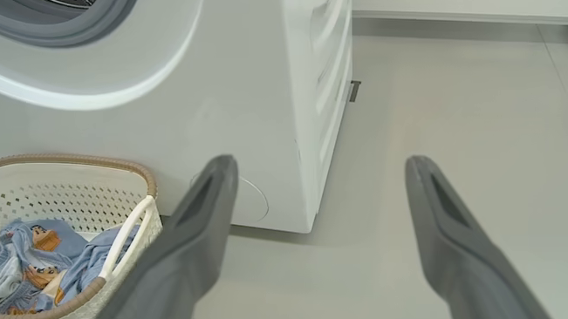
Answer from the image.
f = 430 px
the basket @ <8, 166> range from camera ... 596 millimetres
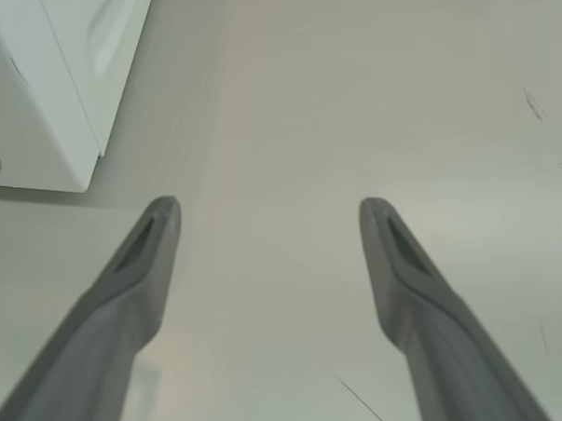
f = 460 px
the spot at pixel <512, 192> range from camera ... 464 millimetres
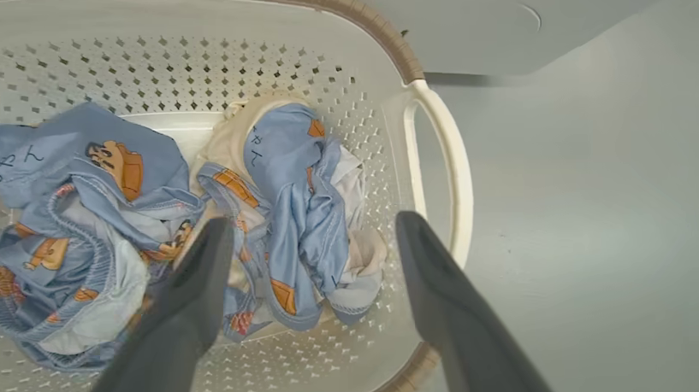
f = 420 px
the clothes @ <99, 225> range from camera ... 220 millimetres
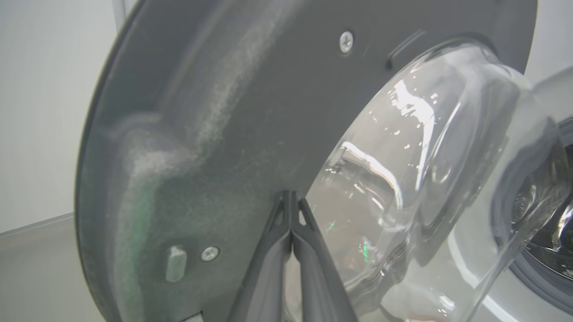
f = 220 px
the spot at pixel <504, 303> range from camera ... 362 millimetres
